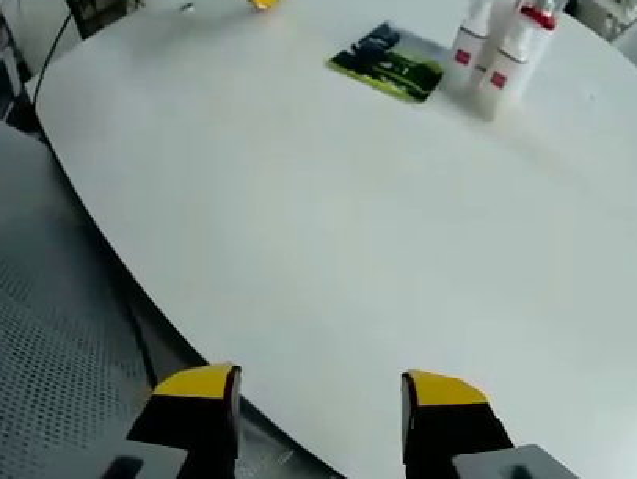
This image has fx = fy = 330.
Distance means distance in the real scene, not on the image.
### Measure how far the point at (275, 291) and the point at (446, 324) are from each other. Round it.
Just about 11 cm.

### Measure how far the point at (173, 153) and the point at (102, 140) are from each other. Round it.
Just about 9 cm.

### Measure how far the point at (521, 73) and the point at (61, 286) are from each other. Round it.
Just about 42 cm.

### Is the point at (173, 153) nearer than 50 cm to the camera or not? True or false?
True.

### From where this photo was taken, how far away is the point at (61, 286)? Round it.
I'd say 18 cm.

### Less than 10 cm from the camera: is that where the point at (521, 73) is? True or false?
False.

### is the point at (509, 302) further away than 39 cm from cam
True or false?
False.

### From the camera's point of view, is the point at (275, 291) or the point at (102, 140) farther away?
The point at (102, 140) is the more distant one.

